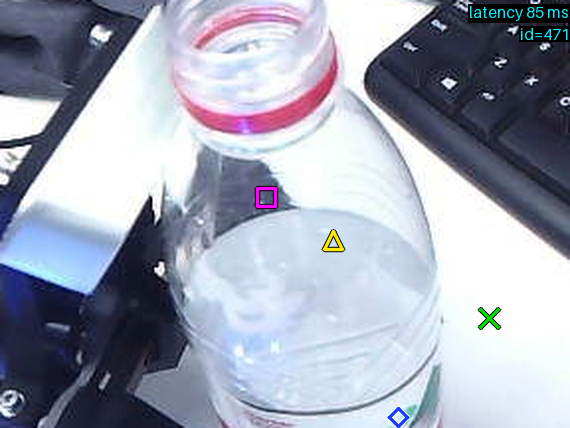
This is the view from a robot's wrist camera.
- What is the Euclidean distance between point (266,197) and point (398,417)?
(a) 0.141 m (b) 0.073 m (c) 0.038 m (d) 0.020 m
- b
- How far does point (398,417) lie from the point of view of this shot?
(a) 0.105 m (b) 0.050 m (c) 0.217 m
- c
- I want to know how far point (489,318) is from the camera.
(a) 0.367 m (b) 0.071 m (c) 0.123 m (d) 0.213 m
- a
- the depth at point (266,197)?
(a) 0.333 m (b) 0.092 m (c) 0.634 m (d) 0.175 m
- d
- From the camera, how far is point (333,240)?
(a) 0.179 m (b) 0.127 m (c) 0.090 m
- a
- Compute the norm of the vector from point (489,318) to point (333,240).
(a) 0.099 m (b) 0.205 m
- b
